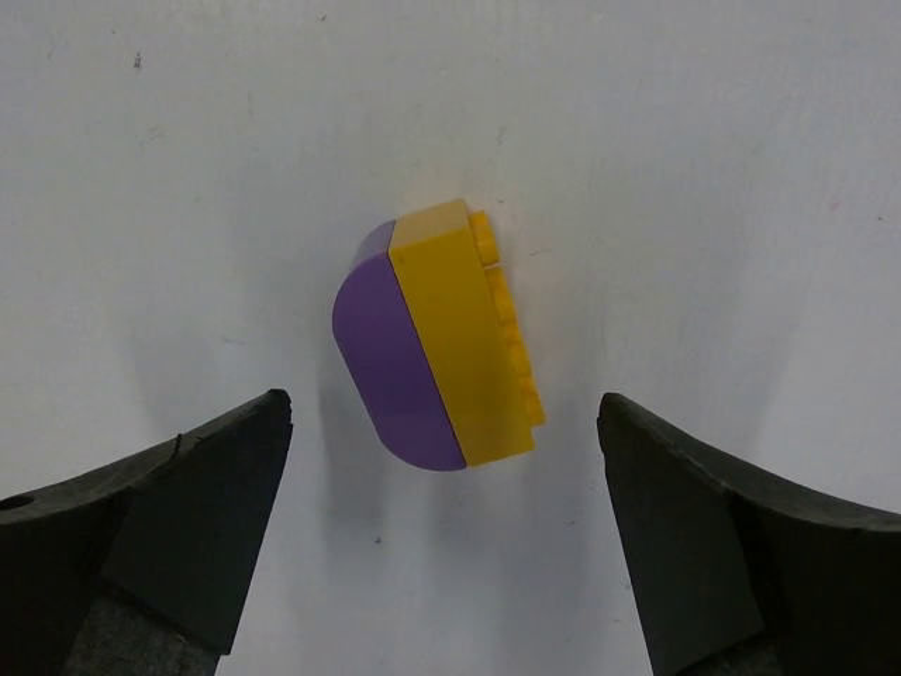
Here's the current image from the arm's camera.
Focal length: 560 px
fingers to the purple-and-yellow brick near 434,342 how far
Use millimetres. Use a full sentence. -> The purple-and-yellow brick near 434,342 lies roughly 22 millimeters from the fingertips.
